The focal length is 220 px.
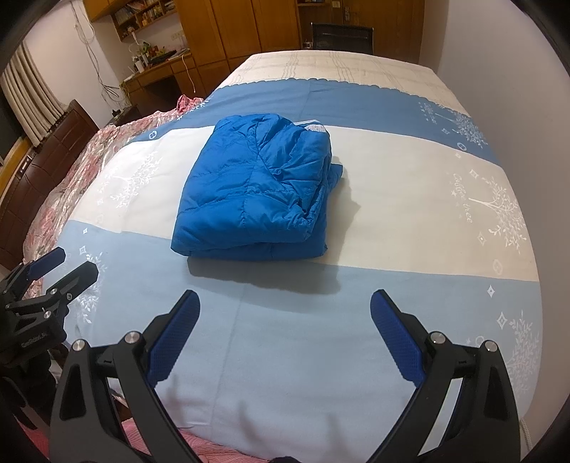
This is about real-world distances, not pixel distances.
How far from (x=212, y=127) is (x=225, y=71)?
1.685 metres

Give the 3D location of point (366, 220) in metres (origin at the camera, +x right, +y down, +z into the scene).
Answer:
(0.135, -0.025, 0.347)

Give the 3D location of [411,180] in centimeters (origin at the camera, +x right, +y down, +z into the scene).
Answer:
(25.2, -11.0, 37.7)

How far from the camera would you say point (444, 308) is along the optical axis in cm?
26.2

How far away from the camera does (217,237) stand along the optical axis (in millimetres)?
281

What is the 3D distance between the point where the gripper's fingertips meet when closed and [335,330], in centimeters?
18.7

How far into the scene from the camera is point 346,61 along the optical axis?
71.4cm

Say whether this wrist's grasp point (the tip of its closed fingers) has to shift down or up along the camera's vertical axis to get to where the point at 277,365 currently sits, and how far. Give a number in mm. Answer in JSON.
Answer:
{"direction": "down", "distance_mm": 141}

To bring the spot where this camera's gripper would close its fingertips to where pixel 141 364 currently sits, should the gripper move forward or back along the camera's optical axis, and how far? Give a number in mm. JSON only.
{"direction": "back", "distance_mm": 74}

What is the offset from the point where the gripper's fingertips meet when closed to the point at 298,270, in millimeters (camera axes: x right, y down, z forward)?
(19, 15, 193)

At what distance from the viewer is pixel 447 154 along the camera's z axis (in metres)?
0.405

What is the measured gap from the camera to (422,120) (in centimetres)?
47.2

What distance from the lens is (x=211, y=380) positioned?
0.257 m

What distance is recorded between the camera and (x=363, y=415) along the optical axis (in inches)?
8.32

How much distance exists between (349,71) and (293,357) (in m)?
0.916

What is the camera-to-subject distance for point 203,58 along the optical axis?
1452mm

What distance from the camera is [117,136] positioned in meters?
1.341

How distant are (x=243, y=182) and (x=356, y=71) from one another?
74.0 centimetres

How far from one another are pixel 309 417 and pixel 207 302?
230 mm

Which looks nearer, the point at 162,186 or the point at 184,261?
the point at 184,261

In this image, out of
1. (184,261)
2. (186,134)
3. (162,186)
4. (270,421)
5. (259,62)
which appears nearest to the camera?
(270,421)

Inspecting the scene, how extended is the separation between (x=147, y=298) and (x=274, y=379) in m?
0.257

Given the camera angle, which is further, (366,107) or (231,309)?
(366,107)

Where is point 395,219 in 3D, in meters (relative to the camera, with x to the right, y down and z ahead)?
(0.188, -0.027, 0.342)

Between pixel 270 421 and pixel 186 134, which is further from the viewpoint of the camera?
pixel 186 134

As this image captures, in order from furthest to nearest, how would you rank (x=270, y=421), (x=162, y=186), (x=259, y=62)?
(x=259, y=62)
(x=162, y=186)
(x=270, y=421)

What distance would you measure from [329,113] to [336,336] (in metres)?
0.514
